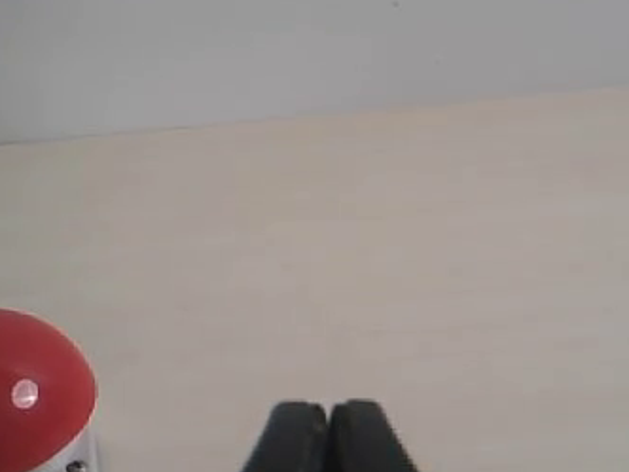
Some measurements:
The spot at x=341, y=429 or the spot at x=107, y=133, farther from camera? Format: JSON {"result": "spot at x=107, y=133"}
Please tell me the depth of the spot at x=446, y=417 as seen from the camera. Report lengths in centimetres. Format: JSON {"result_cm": 42.9}
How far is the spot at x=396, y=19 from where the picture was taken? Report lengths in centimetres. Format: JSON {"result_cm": 70.2}
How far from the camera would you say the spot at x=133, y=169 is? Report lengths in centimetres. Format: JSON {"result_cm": 68.0}
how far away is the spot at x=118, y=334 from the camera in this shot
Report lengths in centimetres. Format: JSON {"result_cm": 50.5}
